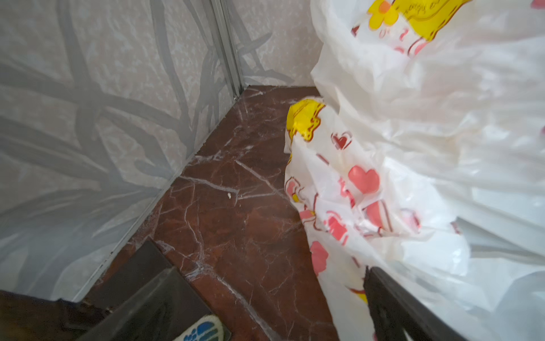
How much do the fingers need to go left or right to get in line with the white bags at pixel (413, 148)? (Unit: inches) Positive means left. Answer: -3.7
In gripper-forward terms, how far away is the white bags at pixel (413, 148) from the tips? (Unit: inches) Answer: 2.2
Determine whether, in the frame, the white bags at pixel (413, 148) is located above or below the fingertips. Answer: above
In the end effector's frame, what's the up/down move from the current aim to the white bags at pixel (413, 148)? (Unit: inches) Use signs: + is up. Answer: 1.7
